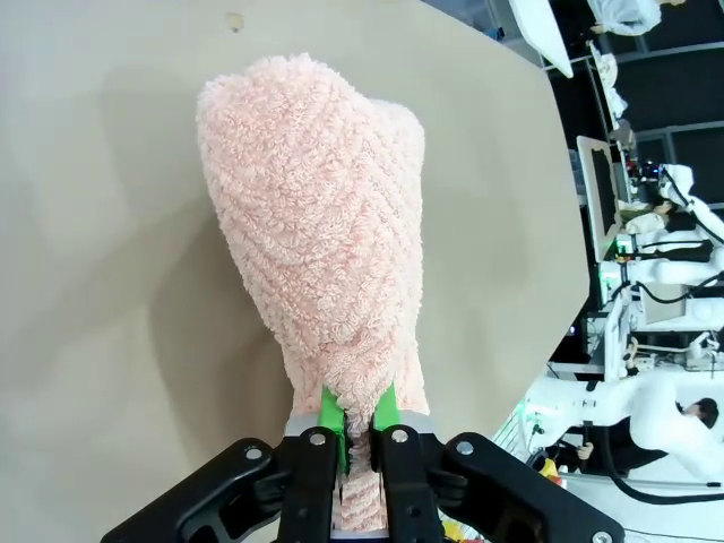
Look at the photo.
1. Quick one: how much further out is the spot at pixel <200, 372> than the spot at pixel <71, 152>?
Roughly 5.4 cm.
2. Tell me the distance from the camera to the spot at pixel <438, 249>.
Roughly 42.8 cm.
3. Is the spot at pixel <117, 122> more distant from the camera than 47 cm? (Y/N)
N.
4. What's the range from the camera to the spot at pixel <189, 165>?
Roughly 23.2 cm.
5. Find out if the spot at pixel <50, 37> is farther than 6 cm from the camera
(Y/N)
Y.
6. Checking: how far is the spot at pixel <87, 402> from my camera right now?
Roughly 17.8 cm.
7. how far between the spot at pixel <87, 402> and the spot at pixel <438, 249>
Roughly 35.2 cm.
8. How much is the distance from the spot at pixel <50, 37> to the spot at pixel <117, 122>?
Roughly 7.4 cm.
